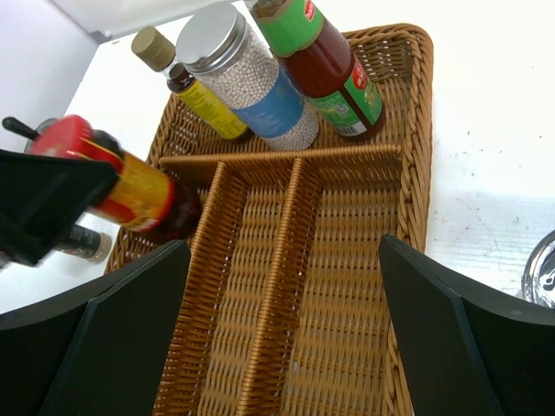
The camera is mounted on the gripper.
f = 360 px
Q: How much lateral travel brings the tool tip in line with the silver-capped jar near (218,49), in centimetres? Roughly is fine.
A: left by 5 cm
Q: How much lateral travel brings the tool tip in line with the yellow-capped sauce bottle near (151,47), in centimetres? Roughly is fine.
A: left by 11 cm
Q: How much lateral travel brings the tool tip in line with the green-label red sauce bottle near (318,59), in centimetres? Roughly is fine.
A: right by 2 cm
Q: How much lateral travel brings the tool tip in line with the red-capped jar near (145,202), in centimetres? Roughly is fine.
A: left by 11 cm
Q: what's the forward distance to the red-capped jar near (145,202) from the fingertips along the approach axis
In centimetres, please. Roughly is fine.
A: 10 cm
